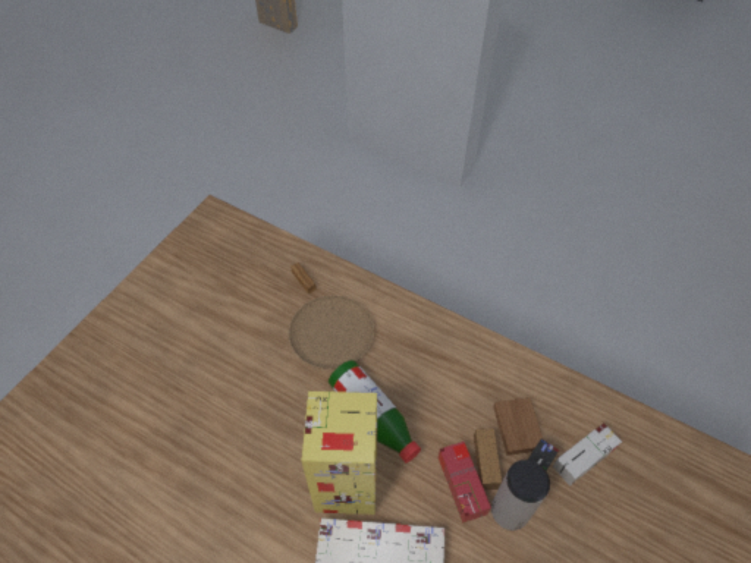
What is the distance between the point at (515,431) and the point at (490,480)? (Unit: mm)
88mm

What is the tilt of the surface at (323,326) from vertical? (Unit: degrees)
90 deg

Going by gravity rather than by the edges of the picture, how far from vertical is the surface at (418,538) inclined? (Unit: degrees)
90 deg

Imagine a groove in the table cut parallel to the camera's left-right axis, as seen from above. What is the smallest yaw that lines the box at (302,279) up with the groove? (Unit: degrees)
55 deg

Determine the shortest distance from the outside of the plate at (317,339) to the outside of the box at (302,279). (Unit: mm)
23mm

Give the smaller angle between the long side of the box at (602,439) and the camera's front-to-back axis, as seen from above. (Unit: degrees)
55 deg

